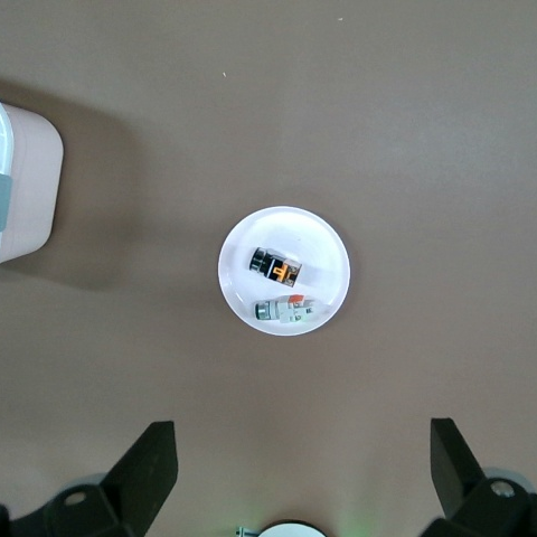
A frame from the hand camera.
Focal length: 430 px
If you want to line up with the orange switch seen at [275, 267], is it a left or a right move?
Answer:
left
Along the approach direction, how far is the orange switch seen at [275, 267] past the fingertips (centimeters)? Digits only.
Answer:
42.5
